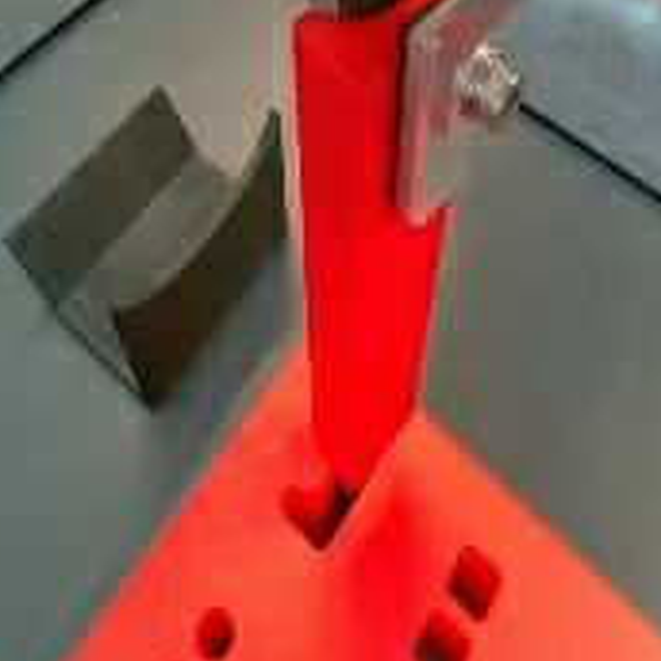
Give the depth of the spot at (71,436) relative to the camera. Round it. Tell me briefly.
Roughly 33cm.
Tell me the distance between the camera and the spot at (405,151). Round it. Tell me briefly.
About 13cm from the camera.
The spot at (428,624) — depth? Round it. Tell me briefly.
Close to 26cm.
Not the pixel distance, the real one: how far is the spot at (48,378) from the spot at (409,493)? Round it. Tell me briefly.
approx 21cm
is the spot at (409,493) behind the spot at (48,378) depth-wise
no
